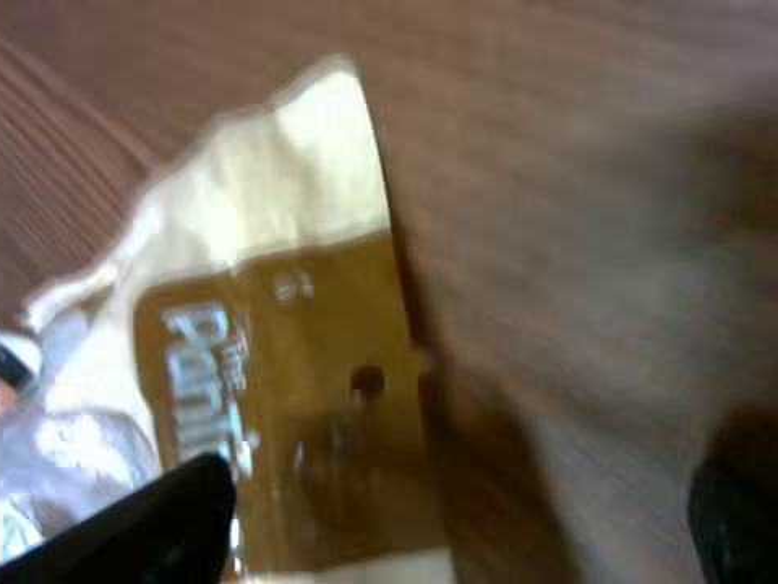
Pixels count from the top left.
Q1. How far above or below the gripper's pointing line is the packet located at column 240, row 351 in the wrist camera image?
A1. 6 mm up.

Q2. Is the packet located at column 240, row 351 still farther away than 47 mm along the line the tool tip is pointing? Reply YES or NO.
A2. NO.

Q3. Relative to my fingertips, how far to the side is the packet located at column 240, row 351?
A3. 53 mm to the left.

